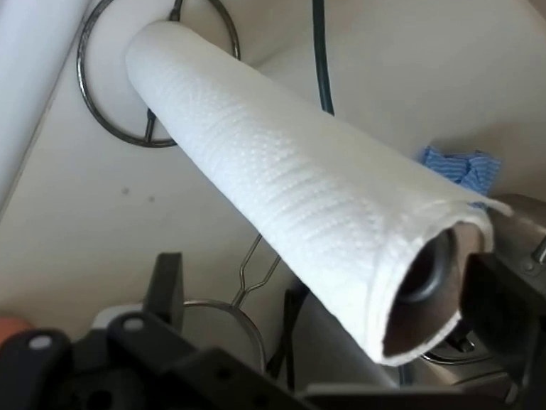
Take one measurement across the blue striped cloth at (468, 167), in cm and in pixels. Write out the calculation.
Real size ≈ 7.6 cm
Edges: (425, 148), (494, 179)
Size in pixels = √((494 − 425)² + (179 − 148)²) = 76 px
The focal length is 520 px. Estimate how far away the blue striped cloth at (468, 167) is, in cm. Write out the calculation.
Depth = focal length × real size ÷ size in pixels = 520 × 7.6 ÷ 76 = 52.0 cm
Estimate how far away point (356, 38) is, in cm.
44.9
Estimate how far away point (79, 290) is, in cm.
44.2
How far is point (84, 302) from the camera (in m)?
0.450
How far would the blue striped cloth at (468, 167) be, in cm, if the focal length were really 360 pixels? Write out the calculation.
Depth = focal length × real size ÷ size in pixels = 360 × 7.6 ÷ 76 = 36.0 cm
